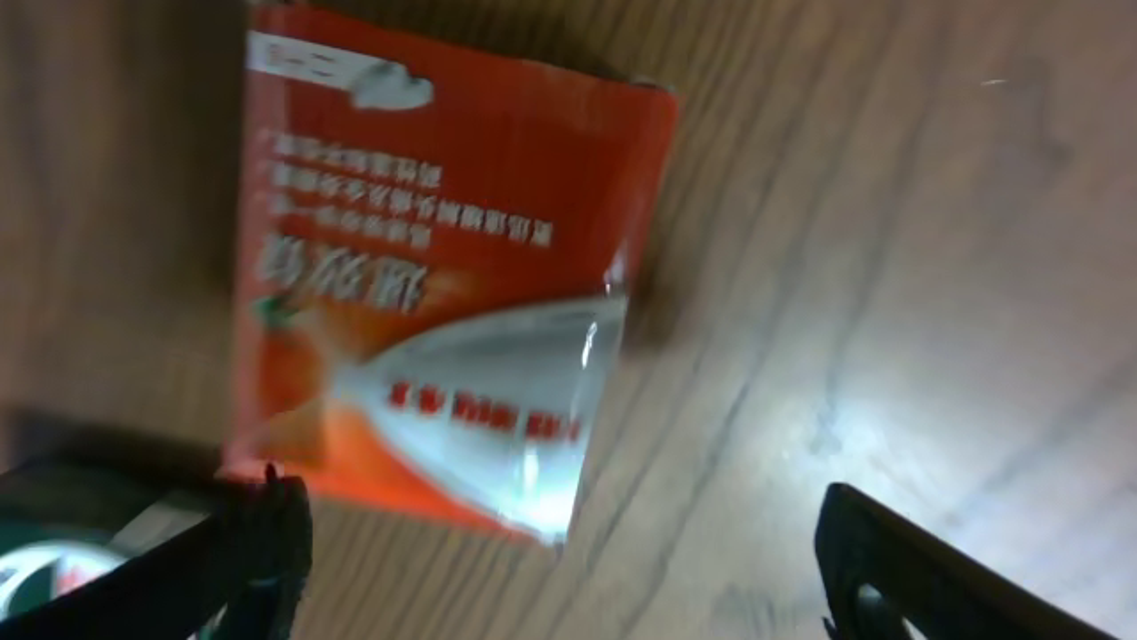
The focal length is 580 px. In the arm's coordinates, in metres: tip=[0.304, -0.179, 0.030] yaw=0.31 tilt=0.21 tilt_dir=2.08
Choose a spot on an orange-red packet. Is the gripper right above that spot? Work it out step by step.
Orange-red packet: at (445, 267)
Where the gripper would land: (564, 499)
Offset right in the picture ≈ -0.020 m
Offset up in the picture ≈ 0.042 m
Picture right, in the arm's axes = (cos(yaw), sin(yaw)) = (cos(0.31), sin(0.31)) = (0.952, 0.305)
Picture up, in the arm's axes = (-sin(yaw), cos(yaw)) = (-0.305, 0.952)
Move = offset right × picture right + offset up × picture up = -0.020 × (0.952, 0.305) + 0.042 × (-0.305, 0.952) = (-0.032, 0.034) m
Goal = tip + move = (0.304, -0.179) + (-0.032, 0.034) = (0.272, -0.145) m
Distance to move = √((-0.032)² + 0.034²) = 0.047 m
Lined up (within 0.02 m)? 0.047 ≥ 0.02, so no
